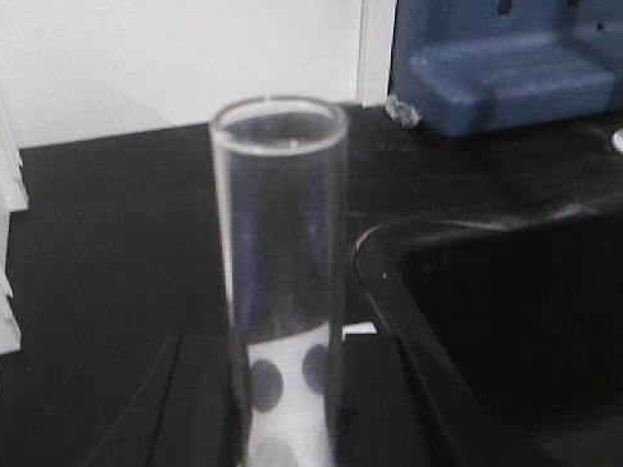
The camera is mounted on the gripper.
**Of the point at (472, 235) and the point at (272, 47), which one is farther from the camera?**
point at (272, 47)

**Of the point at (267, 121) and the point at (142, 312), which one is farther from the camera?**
point at (142, 312)

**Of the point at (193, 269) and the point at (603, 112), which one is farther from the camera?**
point at (603, 112)

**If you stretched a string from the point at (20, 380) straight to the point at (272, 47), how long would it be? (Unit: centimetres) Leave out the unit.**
33.7

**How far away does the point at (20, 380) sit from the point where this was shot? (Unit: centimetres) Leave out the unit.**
34.0

